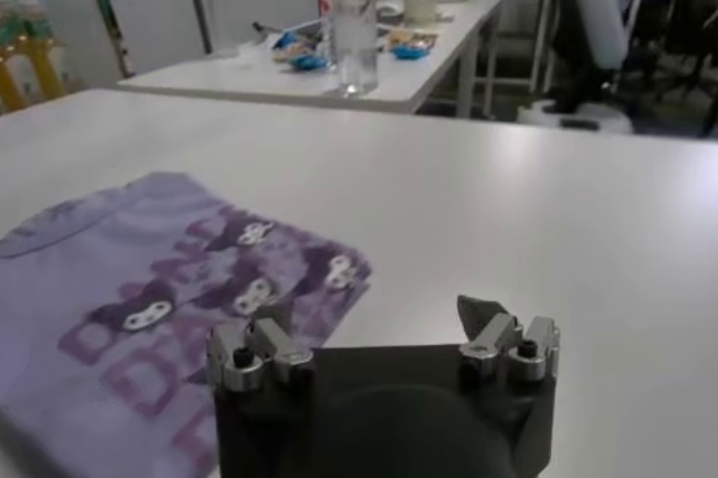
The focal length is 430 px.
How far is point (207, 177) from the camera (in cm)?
48.1
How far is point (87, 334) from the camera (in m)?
0.28
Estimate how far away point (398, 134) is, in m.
0.57
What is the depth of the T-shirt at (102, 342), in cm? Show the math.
Real size: about 23.8 cm
Edge pixels: (17, 439), (227, 203)
Size in pixels = sqrt((227 - 17)^2 + (439 - 203)^2) = 316 px
Distance = focal length * real size / size in pixels = 430 * 23.8 / 316 = 32.4 cm
